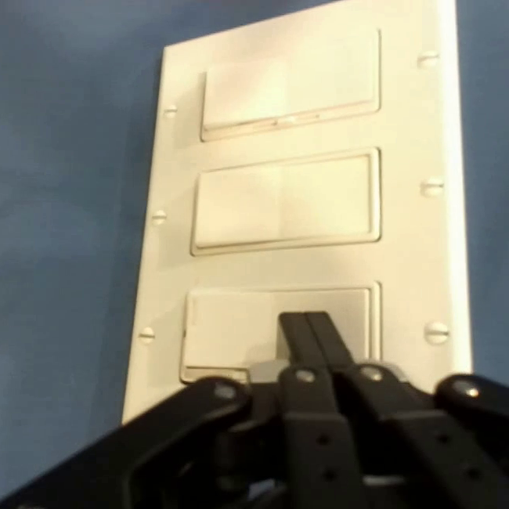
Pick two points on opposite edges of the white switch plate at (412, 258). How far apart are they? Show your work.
Physical span ≈ 10.8 cm
Opposite edges: (146, 215), (462, 200)
Span in the image = √((462 - 146)² + (215 - 200)²) = 316 px
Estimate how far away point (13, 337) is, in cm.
24.4
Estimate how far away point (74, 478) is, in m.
0.093
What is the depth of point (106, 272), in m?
0.231
